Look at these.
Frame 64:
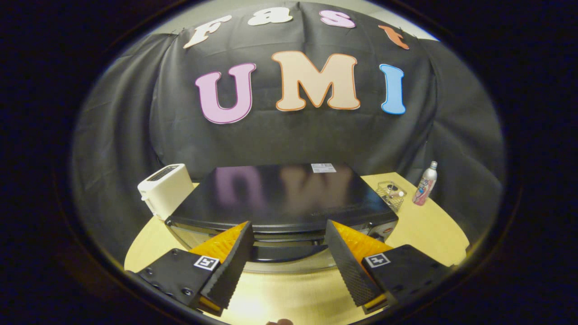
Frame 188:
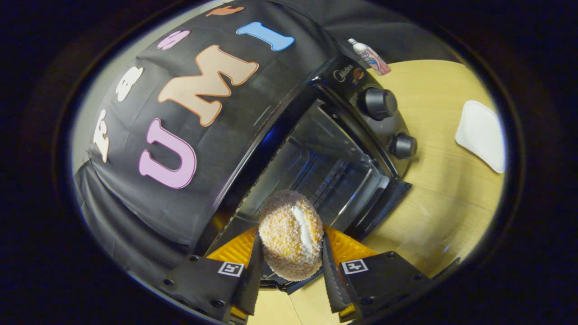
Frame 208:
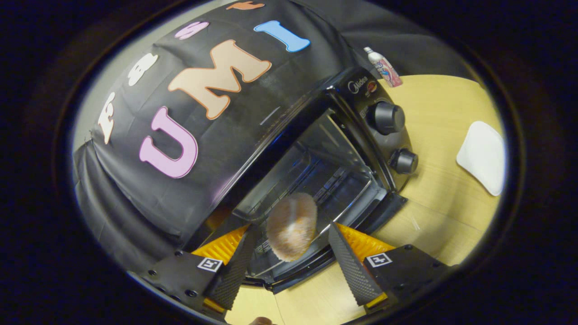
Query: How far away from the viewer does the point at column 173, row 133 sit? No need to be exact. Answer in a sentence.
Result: I'd say 18 inches.
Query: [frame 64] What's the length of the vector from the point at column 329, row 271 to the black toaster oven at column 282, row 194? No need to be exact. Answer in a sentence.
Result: It's about 9 inches.
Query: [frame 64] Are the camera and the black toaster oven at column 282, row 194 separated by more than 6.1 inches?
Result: yes
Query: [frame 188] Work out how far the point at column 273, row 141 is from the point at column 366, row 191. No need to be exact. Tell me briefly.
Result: About 6 inches apart.
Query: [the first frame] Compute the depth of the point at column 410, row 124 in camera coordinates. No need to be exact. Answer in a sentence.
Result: I'd estimate 22 inches.
